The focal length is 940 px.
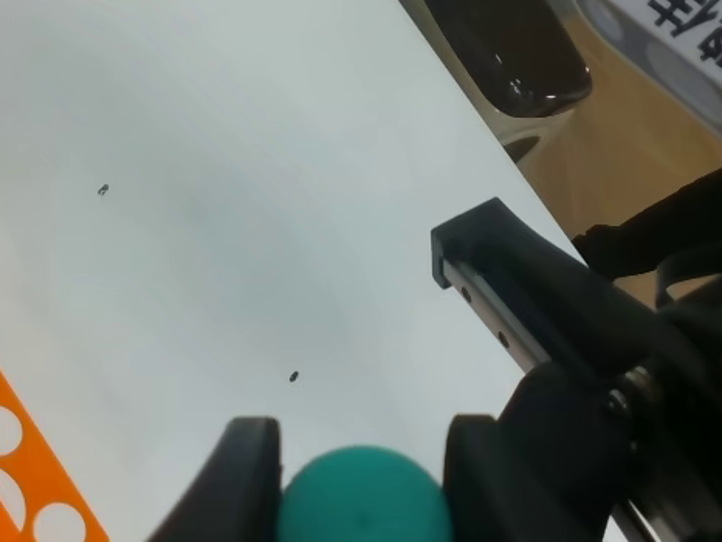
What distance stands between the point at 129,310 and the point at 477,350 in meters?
0.22

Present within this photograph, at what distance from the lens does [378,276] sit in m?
0.53

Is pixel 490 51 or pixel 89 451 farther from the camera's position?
pixel 490 51

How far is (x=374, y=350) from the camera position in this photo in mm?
495

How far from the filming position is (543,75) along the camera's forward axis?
1.35 metres

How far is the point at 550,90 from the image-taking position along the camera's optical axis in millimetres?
1339

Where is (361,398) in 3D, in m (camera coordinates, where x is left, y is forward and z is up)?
(0.000, 0.472, -0.064)

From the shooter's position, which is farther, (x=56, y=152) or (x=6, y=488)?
(x=56, y=152)

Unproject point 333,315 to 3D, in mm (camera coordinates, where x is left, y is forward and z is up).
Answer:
(14, 490, -23)

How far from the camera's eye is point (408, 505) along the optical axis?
0.341 ft

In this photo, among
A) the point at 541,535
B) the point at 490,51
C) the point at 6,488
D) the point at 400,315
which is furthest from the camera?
the point at 490,51

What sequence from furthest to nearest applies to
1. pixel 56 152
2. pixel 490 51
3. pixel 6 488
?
pixel 490 51 → pixel 56 152 → pixel 6 488

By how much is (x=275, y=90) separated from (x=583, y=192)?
1745 millimetres

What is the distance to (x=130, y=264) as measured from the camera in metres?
0.43

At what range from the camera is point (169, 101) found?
495 mm

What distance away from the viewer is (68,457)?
36.4 cm

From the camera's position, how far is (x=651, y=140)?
8.363 feet

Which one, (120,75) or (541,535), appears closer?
(541,535)

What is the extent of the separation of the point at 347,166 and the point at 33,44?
19.1 cm

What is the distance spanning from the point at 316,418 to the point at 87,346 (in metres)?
0.12

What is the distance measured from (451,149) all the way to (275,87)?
14.3 centimetres

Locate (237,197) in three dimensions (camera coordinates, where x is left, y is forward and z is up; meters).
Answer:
(0.064, 0.490, 0.039)

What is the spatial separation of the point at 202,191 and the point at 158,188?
2.6 centimetres
